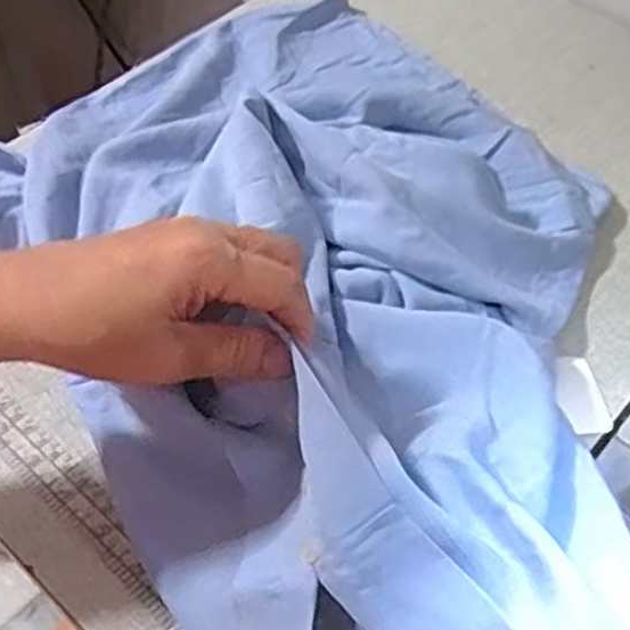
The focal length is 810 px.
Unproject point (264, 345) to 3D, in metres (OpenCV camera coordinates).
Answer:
(-0.020, 0.012, 0.316)

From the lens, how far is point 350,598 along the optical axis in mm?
290

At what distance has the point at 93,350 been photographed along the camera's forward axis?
28.5cm

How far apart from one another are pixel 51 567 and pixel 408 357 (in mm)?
186

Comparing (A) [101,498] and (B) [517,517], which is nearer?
(B) [517,517]

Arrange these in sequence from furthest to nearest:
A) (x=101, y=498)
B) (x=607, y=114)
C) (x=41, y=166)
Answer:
(x=607, y=114) > (x=41, y=166) > (x=101, y=498)

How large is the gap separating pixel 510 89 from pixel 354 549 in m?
0.372

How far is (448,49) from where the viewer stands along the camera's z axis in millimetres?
573

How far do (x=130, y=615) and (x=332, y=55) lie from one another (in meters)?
0.397

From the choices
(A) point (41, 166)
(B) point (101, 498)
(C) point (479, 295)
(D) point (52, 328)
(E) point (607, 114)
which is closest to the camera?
(D) point (52, 328)

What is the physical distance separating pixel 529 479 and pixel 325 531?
96 millimetres

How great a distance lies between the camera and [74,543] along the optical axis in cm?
35.2

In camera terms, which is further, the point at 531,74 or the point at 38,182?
the point at 531,74

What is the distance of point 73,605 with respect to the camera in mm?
333

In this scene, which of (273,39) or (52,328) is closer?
(52,328)

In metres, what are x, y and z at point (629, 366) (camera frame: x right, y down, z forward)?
(0.161, 0.027, 0.419)

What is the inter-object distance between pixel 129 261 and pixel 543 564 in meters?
0.185

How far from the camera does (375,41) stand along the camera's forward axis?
57.8 cm

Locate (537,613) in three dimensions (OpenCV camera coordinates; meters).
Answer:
(0.078, 0.105, 0.283)

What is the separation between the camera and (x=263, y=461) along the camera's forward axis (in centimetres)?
33.6

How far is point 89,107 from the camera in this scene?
0.520 metres

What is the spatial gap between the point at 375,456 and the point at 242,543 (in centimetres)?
7.3

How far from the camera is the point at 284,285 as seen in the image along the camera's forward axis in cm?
30.5
